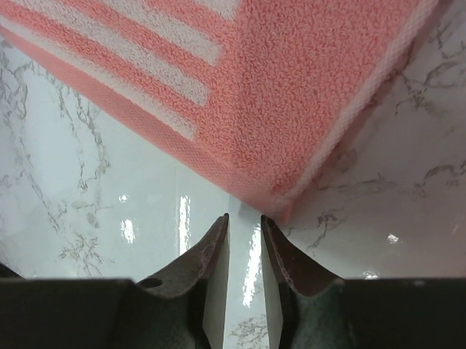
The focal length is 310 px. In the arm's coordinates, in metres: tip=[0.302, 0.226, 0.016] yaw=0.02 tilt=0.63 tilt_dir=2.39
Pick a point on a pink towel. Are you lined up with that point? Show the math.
Pink towel: at (247, 85)
Spot straight below the gripper: (251, 217)
Offset right in the picture ~ 0.002 m
Offset up in the picture ~ 0.065 m
Picture right, in the arm's axes = (cos(yaw), sin(yaw)) = (cos(0.02), sin(0.02)) = (1.000, 0.020)
Picture up, in the arm's axes = (-sin(yaw), cos(yaw)) = (-0.020, 1.000)
Move = offset right * picture right + offset up * picture up = 0.002 * (1.000, 0.020) + 0.065 * (-0.020, 1.000) = (0.001, 0.065) m
Target = tip + move = (0.302, 0.226) + (0.001, 0.065) = (0.303, 0.291) m
Length of the move = sqrt(0.001**2 + 0.065**2) = 0.065 m
Lined up (within 0.02 m)? 0.065 >= 0.02, so no
